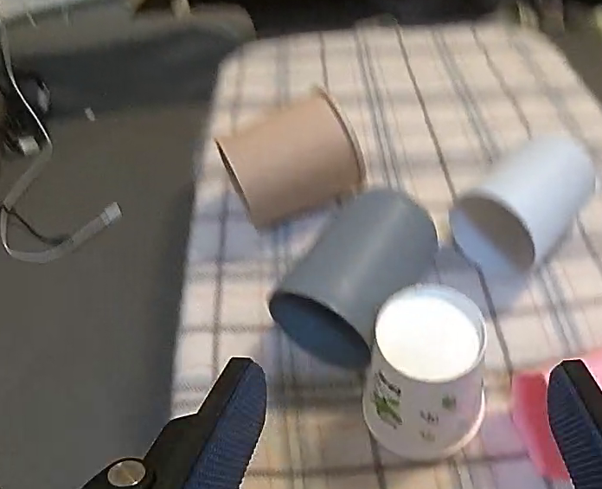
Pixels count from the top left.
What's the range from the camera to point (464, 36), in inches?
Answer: 23in
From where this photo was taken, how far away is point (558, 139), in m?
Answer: 0.34m
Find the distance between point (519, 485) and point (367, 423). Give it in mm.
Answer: 95mm
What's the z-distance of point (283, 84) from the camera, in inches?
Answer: 22in
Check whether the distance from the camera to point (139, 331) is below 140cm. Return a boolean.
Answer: true
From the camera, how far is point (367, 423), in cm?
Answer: 30cm
